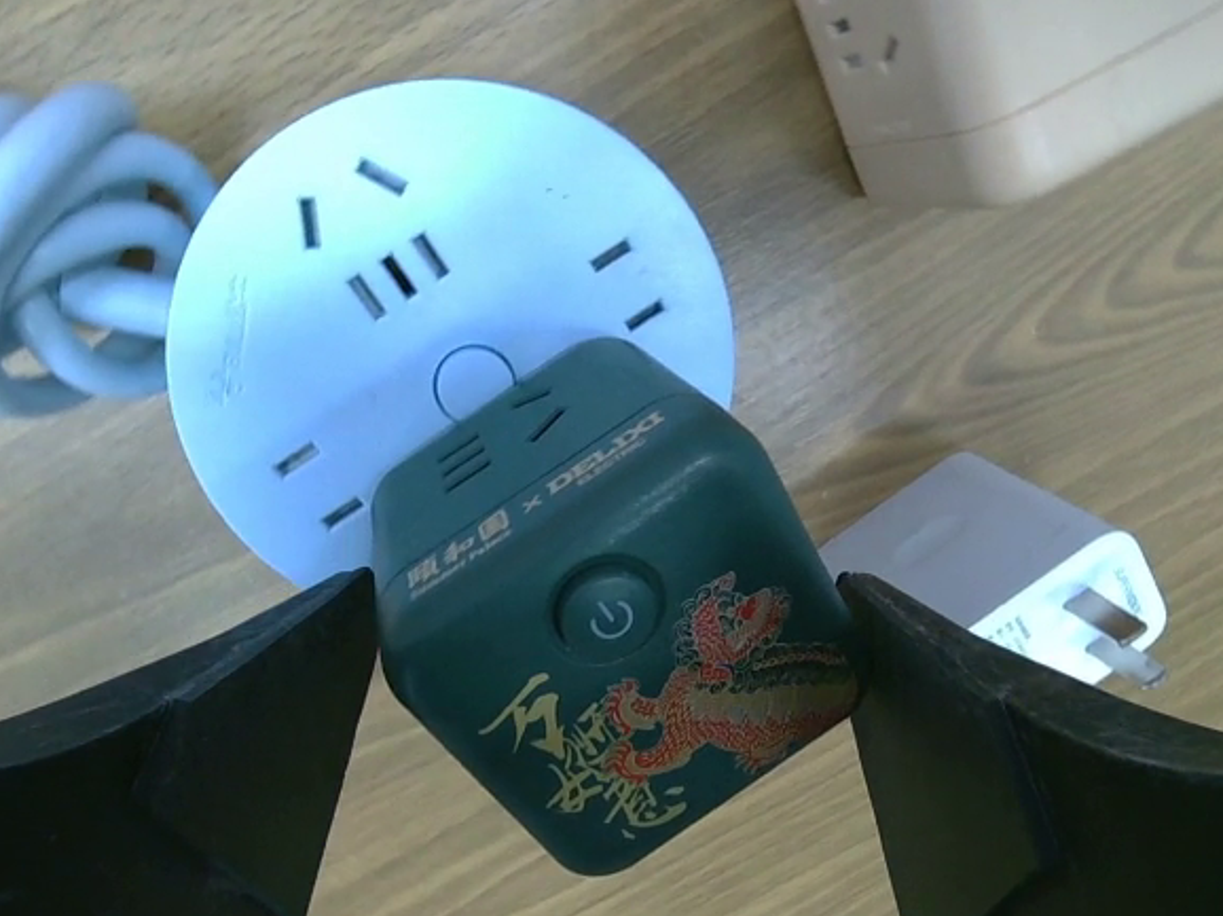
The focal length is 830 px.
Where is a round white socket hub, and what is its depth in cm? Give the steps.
Pixel: (426, 237)
Edges: (174, 410), (675, 189)
Apparent size = √((675 − 174)² + (410 − 189)²) = 548 px
Actual size ≈ 9.3 cm
Distance from the camera = focal length × actual size ÷ apparent size = 830 × 9.3 ÷ 548 = 14.1 cm
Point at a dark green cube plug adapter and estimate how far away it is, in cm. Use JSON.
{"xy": [618, 623], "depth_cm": 10.8}
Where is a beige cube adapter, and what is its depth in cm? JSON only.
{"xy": [976, 89], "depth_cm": 12.5}
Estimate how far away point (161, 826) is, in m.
0.083
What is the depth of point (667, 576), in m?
0.108
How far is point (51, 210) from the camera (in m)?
0.126
